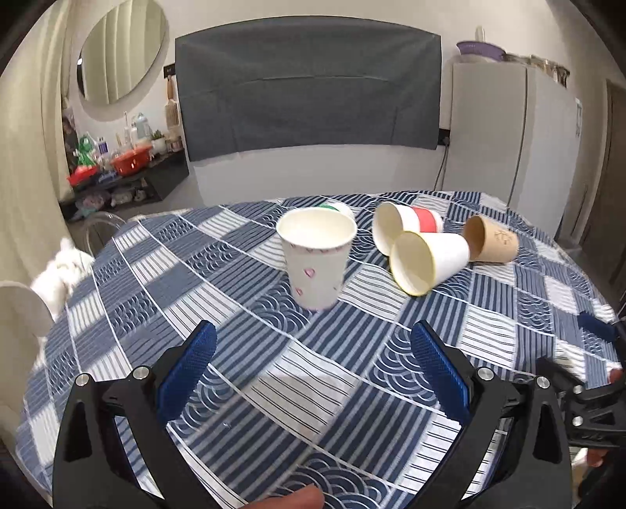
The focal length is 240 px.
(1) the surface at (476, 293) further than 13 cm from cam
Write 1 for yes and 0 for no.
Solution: 1
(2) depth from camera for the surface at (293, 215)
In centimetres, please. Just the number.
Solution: 24
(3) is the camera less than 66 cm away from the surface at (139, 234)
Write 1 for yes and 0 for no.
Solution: 1
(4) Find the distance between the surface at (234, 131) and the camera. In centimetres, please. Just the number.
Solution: 87
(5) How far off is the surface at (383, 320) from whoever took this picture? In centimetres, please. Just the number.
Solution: 24
